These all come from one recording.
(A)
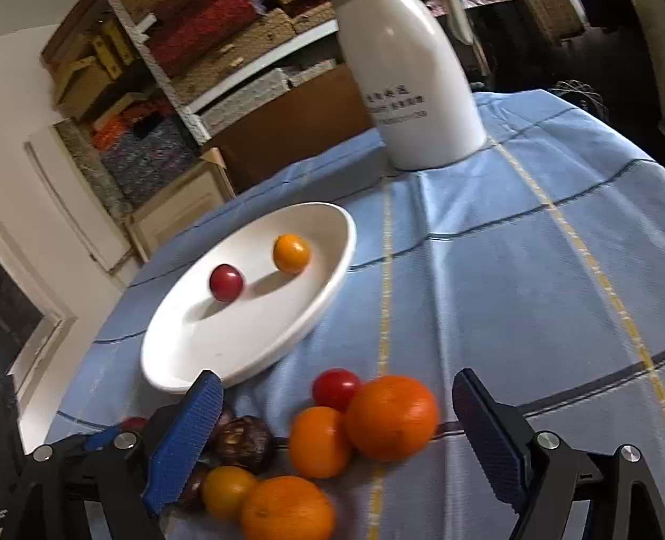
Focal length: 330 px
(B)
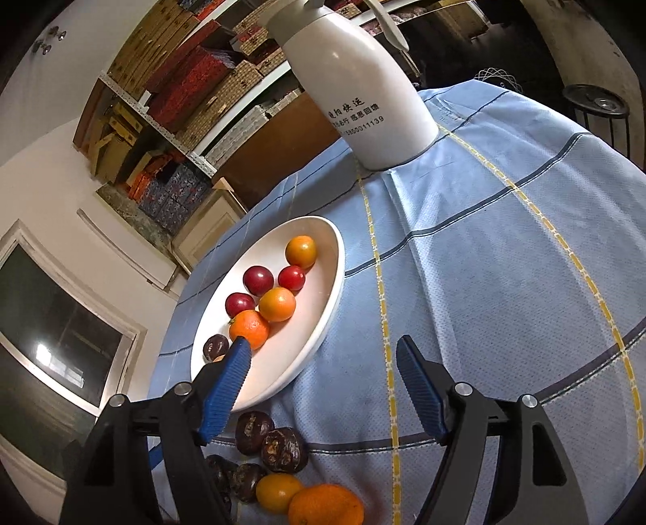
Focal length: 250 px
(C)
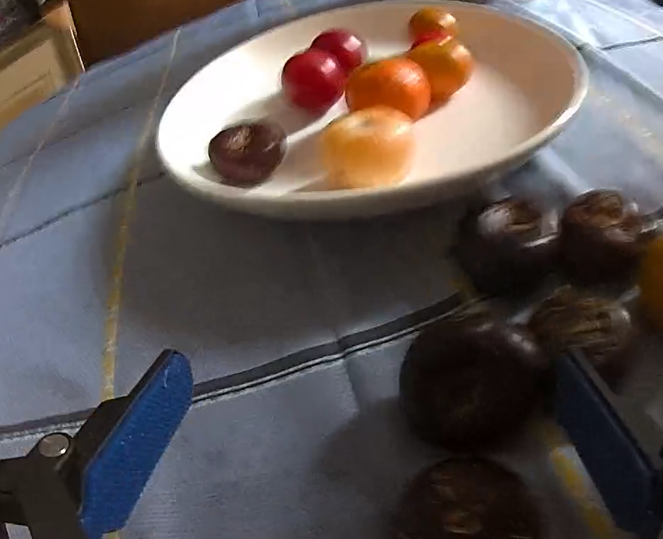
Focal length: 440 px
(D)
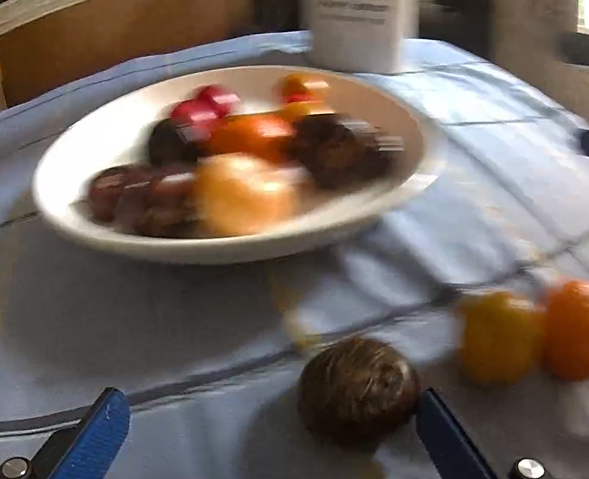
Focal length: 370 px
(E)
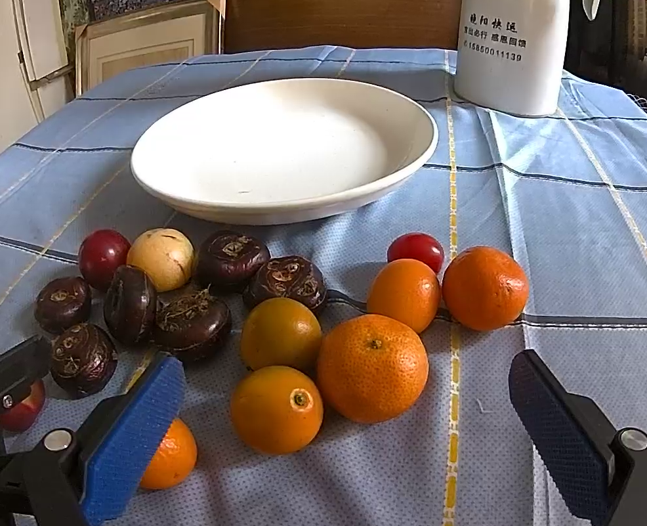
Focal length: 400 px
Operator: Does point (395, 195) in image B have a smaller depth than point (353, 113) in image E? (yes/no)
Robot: yes
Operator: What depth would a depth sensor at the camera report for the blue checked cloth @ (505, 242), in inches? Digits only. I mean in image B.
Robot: 6
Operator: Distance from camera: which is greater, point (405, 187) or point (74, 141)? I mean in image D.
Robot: point (74, 141)
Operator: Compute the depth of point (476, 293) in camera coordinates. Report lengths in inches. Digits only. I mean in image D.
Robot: 7
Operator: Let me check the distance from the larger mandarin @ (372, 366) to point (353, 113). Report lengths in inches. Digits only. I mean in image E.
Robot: 12
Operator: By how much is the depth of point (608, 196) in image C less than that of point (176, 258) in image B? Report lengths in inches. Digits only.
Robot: 50
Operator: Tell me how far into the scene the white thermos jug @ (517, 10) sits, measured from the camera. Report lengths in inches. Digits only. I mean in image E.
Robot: 13
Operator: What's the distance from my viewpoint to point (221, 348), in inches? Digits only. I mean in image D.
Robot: 6
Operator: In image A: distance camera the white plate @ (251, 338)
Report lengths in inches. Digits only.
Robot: 11
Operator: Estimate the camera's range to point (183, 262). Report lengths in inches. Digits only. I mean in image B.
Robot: 56
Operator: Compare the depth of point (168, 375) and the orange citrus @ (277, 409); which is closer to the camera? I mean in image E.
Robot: point (168, 375)
